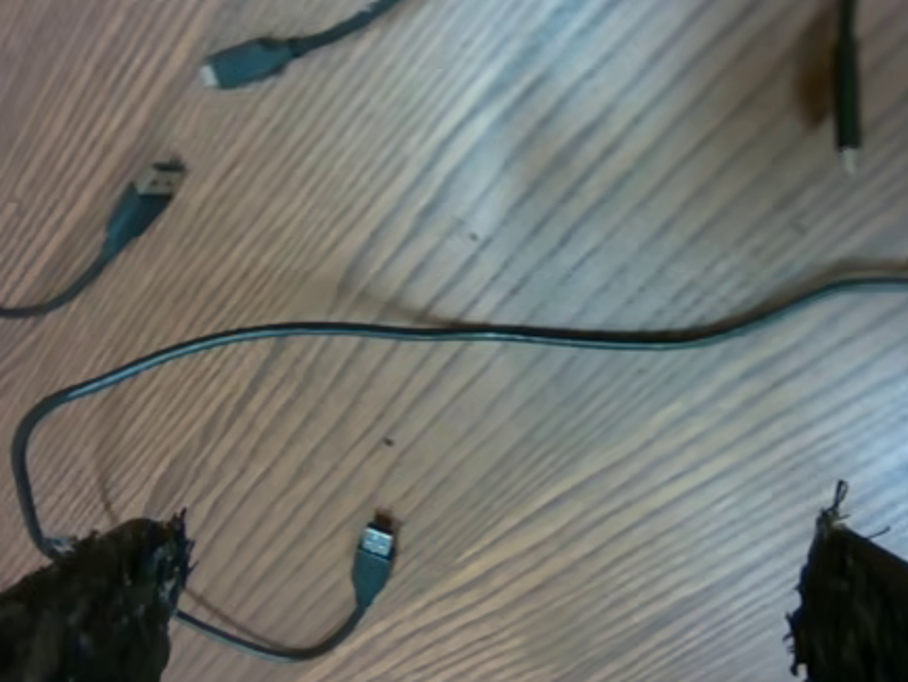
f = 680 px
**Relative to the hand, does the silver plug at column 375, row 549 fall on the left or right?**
left

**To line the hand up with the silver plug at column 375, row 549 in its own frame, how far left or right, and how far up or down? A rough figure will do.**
left 2 in; down 6 in

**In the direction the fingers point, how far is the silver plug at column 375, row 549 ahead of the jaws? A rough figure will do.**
6 in

